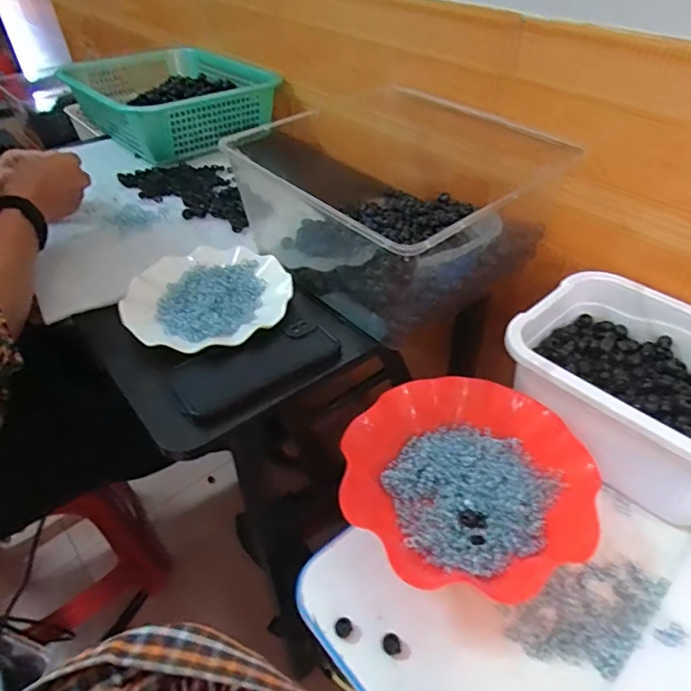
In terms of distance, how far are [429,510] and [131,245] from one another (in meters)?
0.51

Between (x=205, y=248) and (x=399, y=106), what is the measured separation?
0.31 m

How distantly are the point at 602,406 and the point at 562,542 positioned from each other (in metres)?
0.13

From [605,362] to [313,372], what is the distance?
1.043ft

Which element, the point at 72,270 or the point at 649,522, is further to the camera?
the point at 72,270

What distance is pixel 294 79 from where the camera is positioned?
3.124 feet

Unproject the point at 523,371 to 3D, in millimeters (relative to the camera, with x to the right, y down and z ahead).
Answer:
(194, 28, 579)

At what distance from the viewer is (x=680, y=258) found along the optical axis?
0.59 metres

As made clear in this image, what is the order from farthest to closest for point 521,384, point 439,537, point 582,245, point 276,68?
1. point 276,68
2. point 582,245
3. point 521,384
4. point 439,537

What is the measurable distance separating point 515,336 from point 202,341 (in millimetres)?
319

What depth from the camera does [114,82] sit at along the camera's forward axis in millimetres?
1101

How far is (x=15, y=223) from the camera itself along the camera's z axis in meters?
0.56

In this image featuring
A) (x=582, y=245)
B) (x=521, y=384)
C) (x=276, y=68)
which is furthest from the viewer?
(x=276, y=68)

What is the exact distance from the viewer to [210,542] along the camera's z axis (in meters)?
1.36

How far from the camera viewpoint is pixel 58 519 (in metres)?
1.23

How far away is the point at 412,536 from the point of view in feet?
1.61

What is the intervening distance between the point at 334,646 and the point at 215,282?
1.297 ft

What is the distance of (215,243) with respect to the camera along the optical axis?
69.2cm

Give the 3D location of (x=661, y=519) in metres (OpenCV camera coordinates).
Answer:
(0.305, 0.167, 0.515)

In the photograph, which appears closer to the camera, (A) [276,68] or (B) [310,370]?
(B) [310,370]

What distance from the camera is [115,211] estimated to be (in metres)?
0.75

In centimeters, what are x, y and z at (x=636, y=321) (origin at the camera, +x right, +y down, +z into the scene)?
(33.3, -2.7, 61.1)
